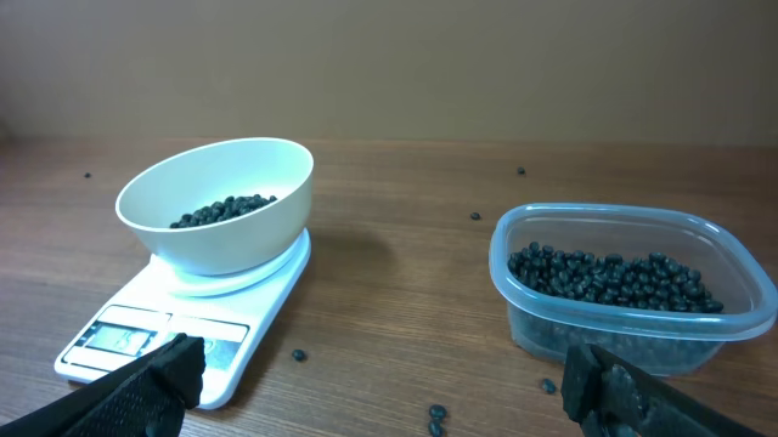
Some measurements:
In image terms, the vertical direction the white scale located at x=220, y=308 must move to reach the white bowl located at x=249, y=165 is up.
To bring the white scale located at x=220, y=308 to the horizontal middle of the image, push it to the right.
